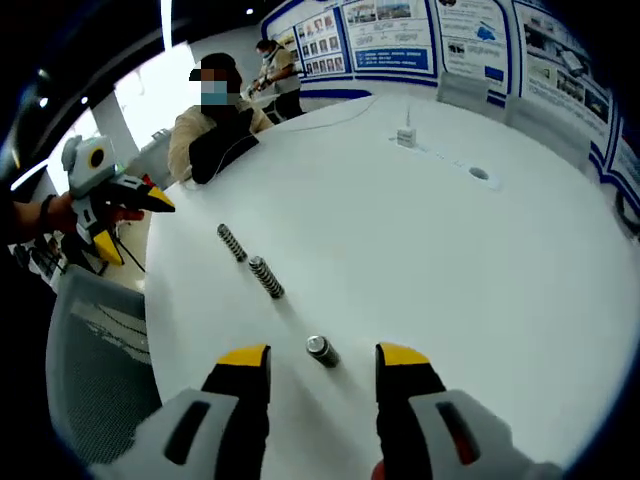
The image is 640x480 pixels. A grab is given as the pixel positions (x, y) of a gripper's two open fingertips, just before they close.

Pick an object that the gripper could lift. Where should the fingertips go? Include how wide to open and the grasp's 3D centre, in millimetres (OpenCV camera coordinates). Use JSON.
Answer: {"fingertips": [[307, 370], [343, 337]], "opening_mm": 37, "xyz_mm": [1, 79, 143]}

